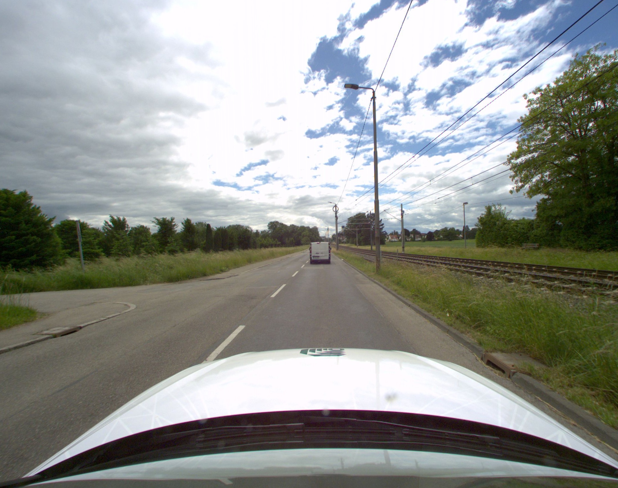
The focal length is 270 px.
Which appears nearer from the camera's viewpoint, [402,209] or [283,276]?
[283,276]

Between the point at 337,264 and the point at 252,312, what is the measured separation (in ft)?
53.1

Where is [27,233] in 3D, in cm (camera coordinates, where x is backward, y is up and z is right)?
(-1371, 50, -1365)

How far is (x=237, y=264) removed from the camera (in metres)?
23.1

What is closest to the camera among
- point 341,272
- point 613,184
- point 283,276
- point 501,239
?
point 283,276

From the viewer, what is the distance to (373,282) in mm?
11118

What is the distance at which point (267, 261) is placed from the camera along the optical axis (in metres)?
32.0

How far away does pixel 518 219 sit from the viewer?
30433 mm

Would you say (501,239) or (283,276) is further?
(501,239)

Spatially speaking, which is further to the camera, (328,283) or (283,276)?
(283,276)

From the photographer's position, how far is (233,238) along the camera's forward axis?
4424 centimetres

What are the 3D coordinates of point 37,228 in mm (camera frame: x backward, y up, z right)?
(-14483, 768, -13967)

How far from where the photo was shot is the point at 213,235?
39.6 meters

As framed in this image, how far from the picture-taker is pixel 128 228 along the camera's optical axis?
26504 millimetres

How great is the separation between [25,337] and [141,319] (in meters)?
1.88

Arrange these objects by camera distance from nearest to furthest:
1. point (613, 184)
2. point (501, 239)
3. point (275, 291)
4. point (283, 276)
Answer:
point (275, 291) < point (283, 276) < point (613, 184) < point (501, 239)

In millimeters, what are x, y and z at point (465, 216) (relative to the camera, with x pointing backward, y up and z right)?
(-31606, 3210, 18766)

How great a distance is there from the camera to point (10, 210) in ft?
44.7

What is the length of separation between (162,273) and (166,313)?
873cm

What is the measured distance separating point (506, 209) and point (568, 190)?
8.68 metres

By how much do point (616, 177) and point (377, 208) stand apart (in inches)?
775

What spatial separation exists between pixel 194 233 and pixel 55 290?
21.3 m

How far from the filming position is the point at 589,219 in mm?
20178
